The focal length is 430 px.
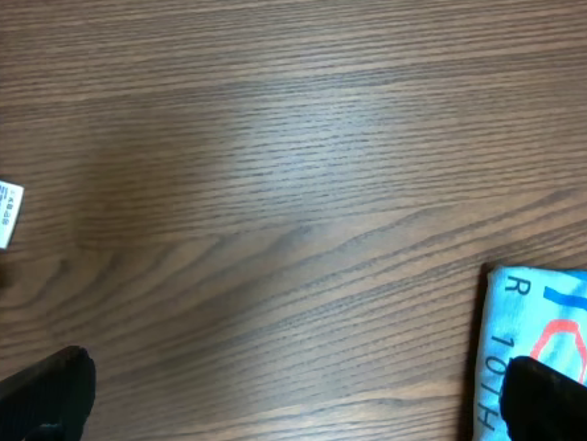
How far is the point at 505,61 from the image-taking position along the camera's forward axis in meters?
0.278

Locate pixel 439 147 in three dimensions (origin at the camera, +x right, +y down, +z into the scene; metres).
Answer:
(0.095, -0.047, 0.278)

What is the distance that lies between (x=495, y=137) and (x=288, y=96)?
0.458ft

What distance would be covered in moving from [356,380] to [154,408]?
0.132 meters

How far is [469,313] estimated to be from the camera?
29.3 centimetres

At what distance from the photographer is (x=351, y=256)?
10.96 inches

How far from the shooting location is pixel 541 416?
0.080 metres

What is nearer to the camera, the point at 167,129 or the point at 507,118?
the point at 167,129

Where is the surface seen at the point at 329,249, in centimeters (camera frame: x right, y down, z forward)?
(2.3, 1.9, 27.6)

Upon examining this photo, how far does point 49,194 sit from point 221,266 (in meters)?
0.108

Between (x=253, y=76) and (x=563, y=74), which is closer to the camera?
(x=253, y=76)

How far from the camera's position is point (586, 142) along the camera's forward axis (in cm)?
29.1

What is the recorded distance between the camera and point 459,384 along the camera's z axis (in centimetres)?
29.8

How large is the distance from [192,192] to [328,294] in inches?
4.23

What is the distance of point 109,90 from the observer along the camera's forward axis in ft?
0.819

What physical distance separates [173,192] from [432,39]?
0.619 ft

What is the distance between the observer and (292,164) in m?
0.267

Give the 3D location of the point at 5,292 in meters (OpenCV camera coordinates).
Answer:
(-0.170, 0.042, 0.254)

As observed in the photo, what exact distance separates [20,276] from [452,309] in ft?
0.898

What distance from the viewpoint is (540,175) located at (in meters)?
0.289
